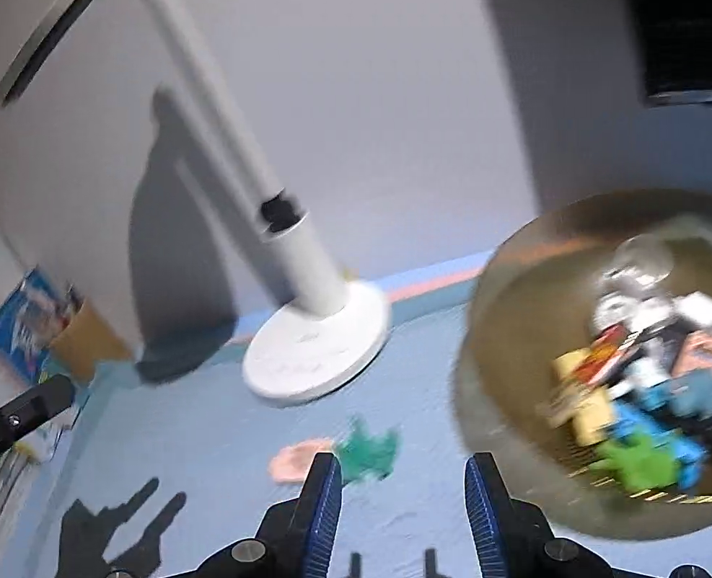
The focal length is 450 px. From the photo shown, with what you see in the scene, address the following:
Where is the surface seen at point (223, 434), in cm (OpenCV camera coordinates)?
(-12.8, 13.6, 39.5)

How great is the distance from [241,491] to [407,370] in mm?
175

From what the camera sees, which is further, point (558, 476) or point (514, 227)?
point (514, 227)

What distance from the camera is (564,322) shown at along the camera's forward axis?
31.7 cm

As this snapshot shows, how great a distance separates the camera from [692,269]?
28.8 centimetres

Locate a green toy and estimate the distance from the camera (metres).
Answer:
[368,451], 0.311 metres

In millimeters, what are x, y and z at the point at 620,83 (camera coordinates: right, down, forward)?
(245, -208, 340)

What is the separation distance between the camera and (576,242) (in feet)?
1.111

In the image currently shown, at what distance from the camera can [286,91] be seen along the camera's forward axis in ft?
1.311

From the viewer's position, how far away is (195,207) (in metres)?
0.490

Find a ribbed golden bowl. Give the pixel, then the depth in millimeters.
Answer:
(508, 303), 315 millimeters

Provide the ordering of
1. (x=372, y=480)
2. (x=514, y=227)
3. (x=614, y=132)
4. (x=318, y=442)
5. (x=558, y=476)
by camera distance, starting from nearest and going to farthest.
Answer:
(x=558, y=476) → (x=372, y=480) → (x=318, y=442) → (x=614, y=132) → (x=514, y=227)

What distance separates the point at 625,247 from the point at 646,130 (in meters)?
0.168

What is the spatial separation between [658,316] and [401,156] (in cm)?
27.9

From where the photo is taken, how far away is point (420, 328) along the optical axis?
39.9 centimetres

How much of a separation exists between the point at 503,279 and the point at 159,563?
0.370 meters

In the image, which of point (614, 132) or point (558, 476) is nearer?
point (558, 476)

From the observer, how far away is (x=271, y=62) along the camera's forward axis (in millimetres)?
382

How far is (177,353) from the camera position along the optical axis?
1.827 feet

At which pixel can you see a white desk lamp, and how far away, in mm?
(315, 346), 419 mm
